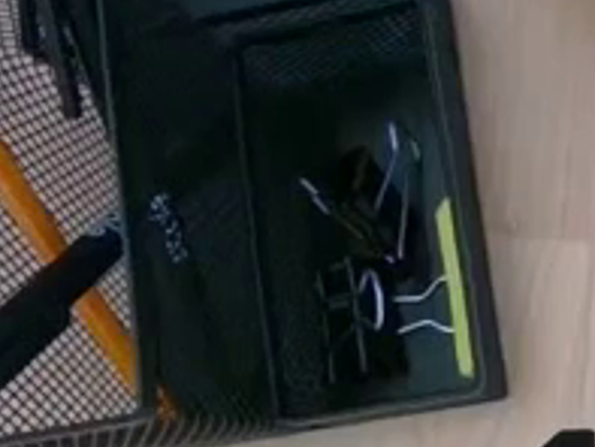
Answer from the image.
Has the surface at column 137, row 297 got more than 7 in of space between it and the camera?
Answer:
Yep.
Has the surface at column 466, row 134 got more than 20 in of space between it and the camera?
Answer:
Nope.
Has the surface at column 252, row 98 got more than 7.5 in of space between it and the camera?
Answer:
Yep.
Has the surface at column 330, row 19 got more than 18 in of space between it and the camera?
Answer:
Nope.
